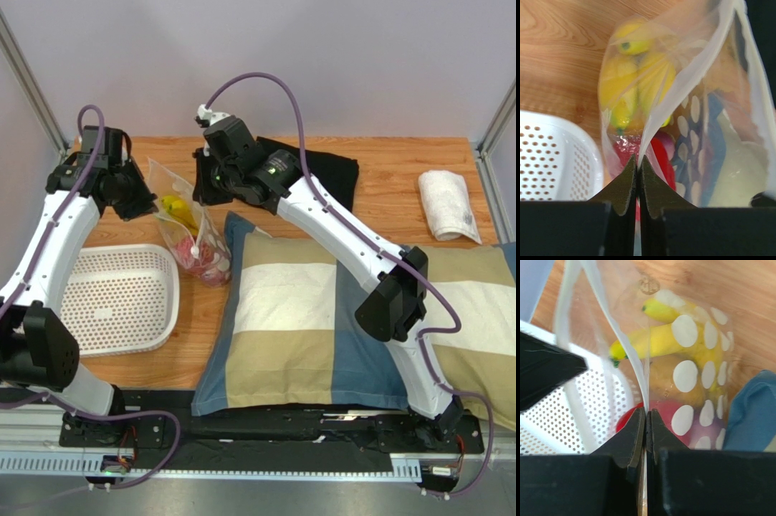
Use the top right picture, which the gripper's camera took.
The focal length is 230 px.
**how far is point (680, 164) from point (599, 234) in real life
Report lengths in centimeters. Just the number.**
31.5

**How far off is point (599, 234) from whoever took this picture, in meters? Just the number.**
0.032

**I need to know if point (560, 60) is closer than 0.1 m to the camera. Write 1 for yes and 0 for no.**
0

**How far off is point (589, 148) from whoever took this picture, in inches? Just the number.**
9.8

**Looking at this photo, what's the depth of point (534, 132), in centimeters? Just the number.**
30.0

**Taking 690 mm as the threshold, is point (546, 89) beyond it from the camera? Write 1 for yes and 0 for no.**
0

